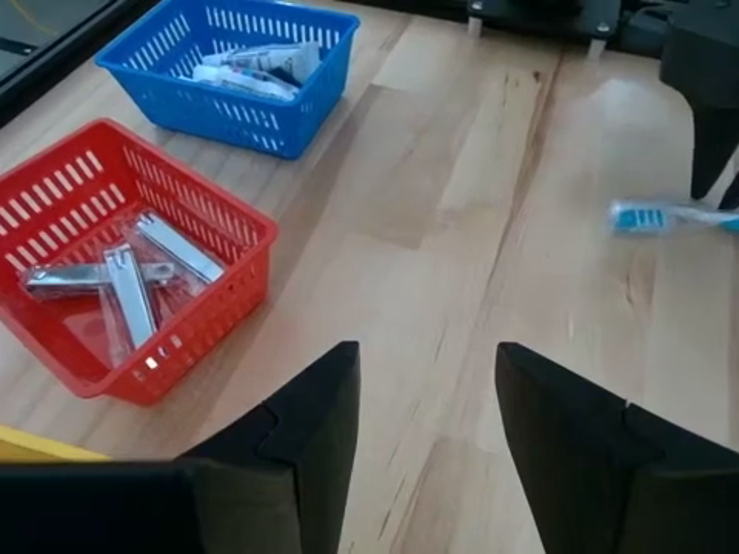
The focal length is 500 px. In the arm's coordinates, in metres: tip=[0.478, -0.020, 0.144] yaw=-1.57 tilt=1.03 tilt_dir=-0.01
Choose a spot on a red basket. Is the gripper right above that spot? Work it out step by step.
Red basket: pixel (45, 216)
Spot straight below the gripper: (404, 529)
Offset right in the picture ≈ -0.208 m
Offset up in the picture ≈ 0.158 m
Picture right, in the arm's axes = (cos(yaw), sin(yaw)) = (cos(-1.57), sin(-1.57)) = (0.001, -1.000)
Picture up, in the arm's axes = (-sin(yaw), cos(yaw)) = (1.000, 0.001)
Move = offset right · picture right + offset up · picture up = -0.208 · (0.001, -1.000) + 0.158 · (1.000, 0.001) = (0.158, 0.208) m
New position = tip + move = (0.478, -0.020) + (0.158, 0.208) = (0.636, 0.188) m
Length of the move = √(0.158² + 0.208²) = 0.261 m
Lined up (within 0.02 m)? 0.261 ≥ 0.02, so no
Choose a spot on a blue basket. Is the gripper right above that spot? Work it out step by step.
Blue basket: pixel (188, 30)
Spot straight below the gripper: (404, 529)
Offset right in the picture ≈ -0.165 m
Offset up in the picture ≈ 0.349 m
Picture right, in the arm's axes = (cos(yaw), sin(yaw)) = (cos(-1.57), sin(-1.57)) = (0.001, -1.000)
Picture up, in the arm's axes = (-sin(yaw), cos(yaw)) = (1.000, 0.001)
Move = offset right · picture right + offset up · picture up = -0.165 · (0.001, -1.000) + 0.349 · (1.000, 0.001) = (0.349, 0.165) m
New position = tip + move = (0.478, -0.020) + (0.349, 0.165) = (0.827, 0.145) m
Length of the move = √(0.349² + 0.165²) = 0.386 m
Lined up (within 0.02 m)? 0.386 ≥ 0.02, so no
